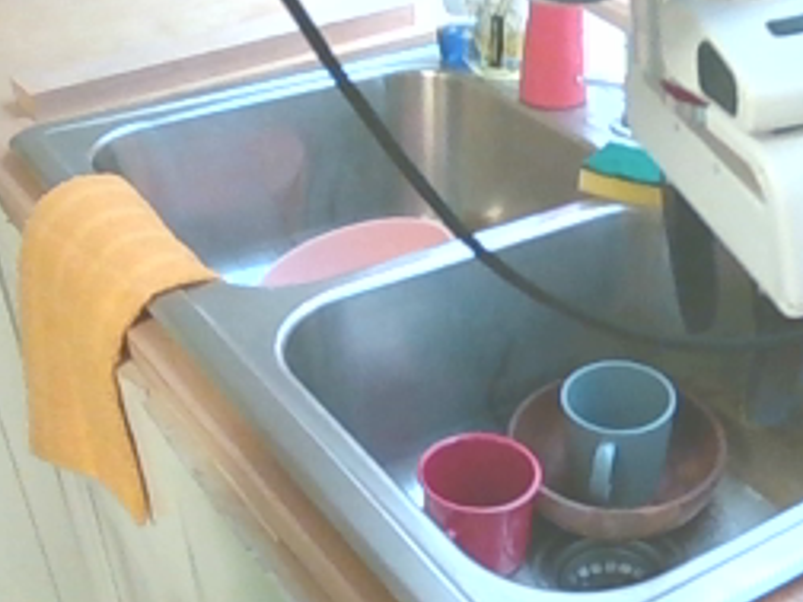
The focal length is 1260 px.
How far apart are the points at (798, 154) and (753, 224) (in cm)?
5.4
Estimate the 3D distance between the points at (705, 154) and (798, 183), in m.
0.089
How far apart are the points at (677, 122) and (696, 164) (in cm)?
2.5
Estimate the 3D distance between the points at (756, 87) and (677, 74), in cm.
5.5
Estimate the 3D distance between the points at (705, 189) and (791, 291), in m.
0.086
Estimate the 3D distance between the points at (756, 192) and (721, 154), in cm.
3.5
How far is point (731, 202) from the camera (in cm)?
54.0
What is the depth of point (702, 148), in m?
0.556
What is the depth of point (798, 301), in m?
0.504
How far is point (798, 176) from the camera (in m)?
0.472
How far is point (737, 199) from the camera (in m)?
0.532
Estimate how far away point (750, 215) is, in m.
0.523
